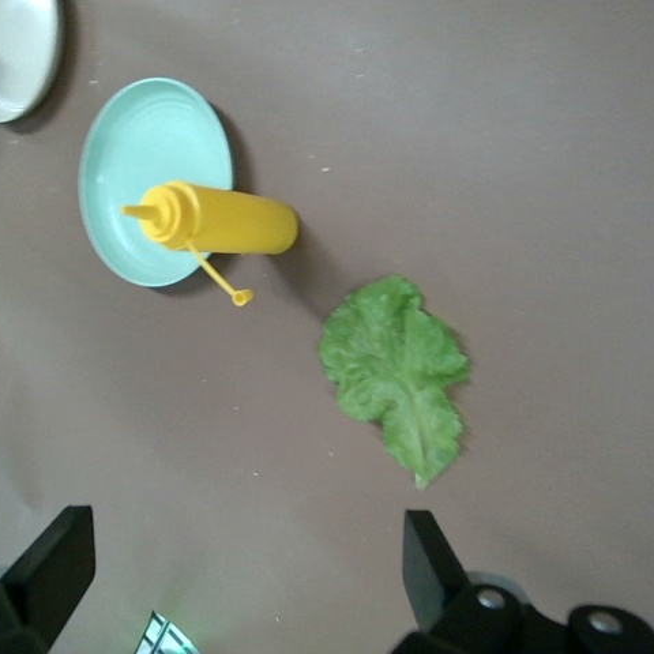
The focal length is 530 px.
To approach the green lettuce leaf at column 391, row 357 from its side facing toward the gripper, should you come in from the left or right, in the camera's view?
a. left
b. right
a
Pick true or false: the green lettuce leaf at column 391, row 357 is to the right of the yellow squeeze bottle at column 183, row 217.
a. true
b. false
a
